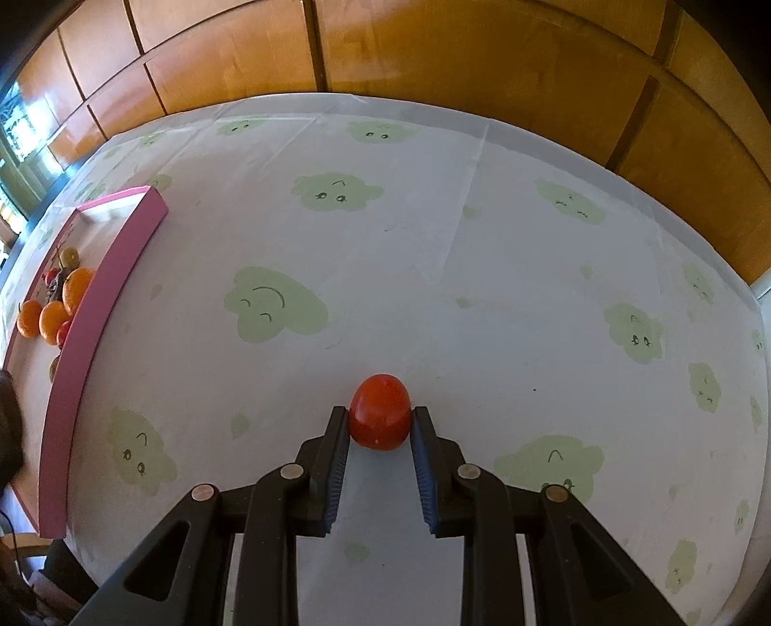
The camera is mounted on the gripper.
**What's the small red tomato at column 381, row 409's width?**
1.0 inches.

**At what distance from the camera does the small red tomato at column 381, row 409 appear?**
4.3 inches.

